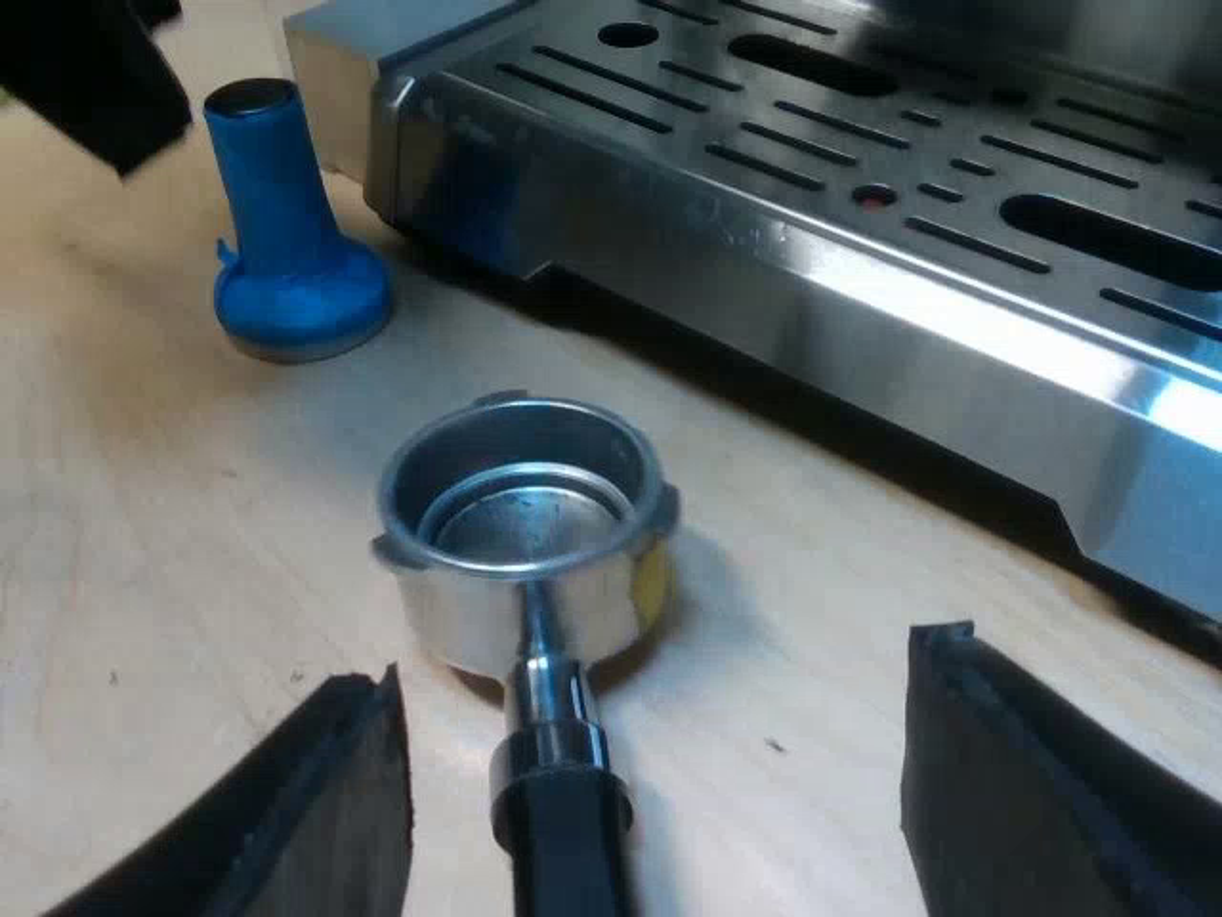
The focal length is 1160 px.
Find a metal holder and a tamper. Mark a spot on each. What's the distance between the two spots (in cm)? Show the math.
Metal holder: pixel (520, 526), depth ~ 26.7 cm
Tamper: pixel (287, 220), depth ~ 31.7 cm
Difference in the image plane ~ 10.5 cm
Depth difference = 31.7 - 26.7 = 5.0 cm
Straight-line distance = sqrt(difference in the image plane**2 + depth difference**2) = sqrt(10.5**2 + 5.0**2) = 11.6 cm
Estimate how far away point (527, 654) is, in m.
0.234
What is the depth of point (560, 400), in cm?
27.0
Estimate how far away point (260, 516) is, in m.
0.296
